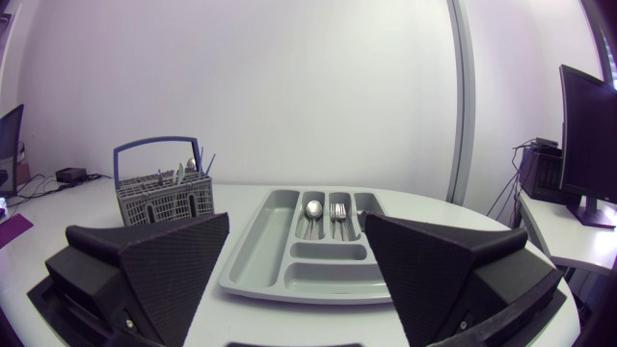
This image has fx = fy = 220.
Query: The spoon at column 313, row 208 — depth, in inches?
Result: 21.3
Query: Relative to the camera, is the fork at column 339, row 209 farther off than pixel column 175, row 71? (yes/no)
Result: no
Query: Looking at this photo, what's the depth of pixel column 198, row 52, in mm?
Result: 701
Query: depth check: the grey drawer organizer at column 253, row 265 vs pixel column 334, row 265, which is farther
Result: grey drawer organizer at column 253, row 265
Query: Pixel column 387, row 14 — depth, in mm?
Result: 682
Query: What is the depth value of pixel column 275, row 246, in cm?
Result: 41.4
